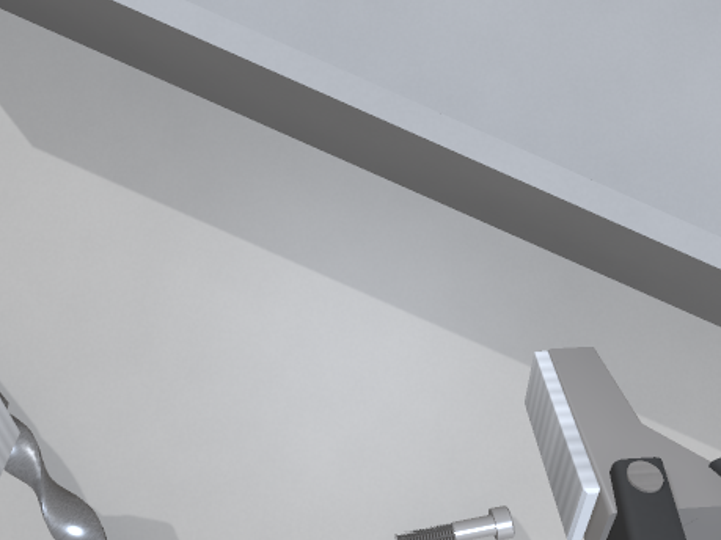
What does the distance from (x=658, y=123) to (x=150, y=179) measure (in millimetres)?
110

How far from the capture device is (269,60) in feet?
0.34

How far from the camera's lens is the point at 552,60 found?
13.9cm

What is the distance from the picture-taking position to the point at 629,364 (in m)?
0.14

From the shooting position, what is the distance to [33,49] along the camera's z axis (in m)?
0.14

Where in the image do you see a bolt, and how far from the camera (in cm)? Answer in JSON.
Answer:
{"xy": [461, 531], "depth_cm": 12.7}

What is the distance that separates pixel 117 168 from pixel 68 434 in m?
0.06

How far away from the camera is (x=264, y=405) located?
133 mm

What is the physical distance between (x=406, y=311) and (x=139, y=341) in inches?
2.20

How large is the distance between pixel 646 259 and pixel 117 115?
11.0 centimetres

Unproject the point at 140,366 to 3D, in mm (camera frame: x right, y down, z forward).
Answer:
(-45, 20, 133)

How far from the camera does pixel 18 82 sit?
5.38 inches

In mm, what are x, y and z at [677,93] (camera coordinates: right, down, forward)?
(69, -39, 139)

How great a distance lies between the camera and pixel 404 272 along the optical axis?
0.447 ft

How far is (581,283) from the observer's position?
5.42 inches
